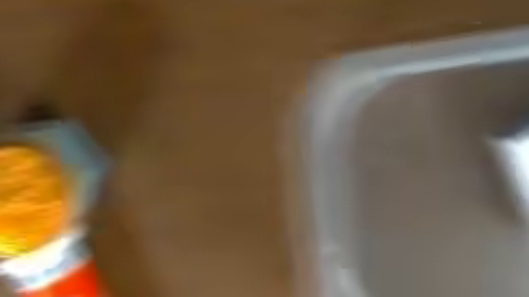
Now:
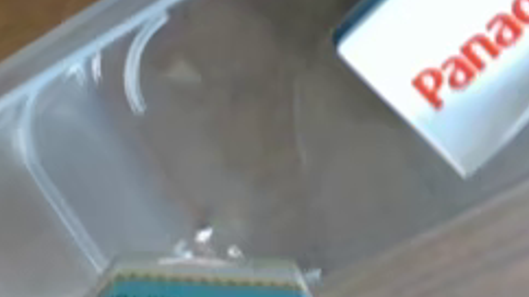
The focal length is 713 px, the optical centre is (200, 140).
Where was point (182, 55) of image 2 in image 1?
[383, 113]
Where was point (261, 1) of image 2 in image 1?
[452, 93]
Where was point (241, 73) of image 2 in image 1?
[415, 138]
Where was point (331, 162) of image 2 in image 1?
[449, 231]
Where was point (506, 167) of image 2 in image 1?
out of view
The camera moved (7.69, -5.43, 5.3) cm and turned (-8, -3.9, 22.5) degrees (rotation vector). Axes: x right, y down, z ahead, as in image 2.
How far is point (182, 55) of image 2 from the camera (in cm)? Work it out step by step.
Match in image 1: (383, 113)
Lens distortion: small
Corrected for the turn = (383, 113) rotated by (8, 3.9, -22.5) degrees = (394, -68)
Shift in x = 394 - 182 = 212 px
Pixels from centre = 394 - 200 = 194 px
Depth = (focal length × move right - pixels from centre × move ahead) / shift = (713 × 7.69 - 194 × 5.3) / 212 = (5482.97 - 1028.2) / 212 = 4454.77 / 212 = 21.0 cm
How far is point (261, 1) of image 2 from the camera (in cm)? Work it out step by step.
Match in image 1: (452, 93)
Lens distortion: small
Corrected for the turn = (452, 93) rotated by (8, 3.9, -22.5) degrees = (455, -117)
Shift in x = 455 - 261 = 194 px
Pixels from centre = 455 - 200 = 255 px
Depth = (focal length × move right - pixels from centre × move ahead) / shift = (713 × 7.69 - 255 × 5.3) / 194 = (5482.97 - 1351.5) / 194 = 4131.47 / 194 = 21.3 cm
